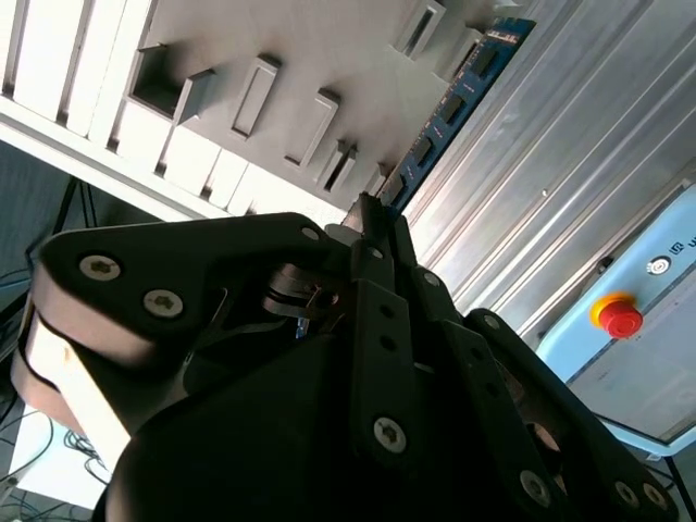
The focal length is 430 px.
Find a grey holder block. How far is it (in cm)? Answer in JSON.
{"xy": [259, 81], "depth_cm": 29.5}
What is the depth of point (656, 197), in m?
0.346
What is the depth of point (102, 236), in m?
0.082
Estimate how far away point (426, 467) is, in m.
0.072
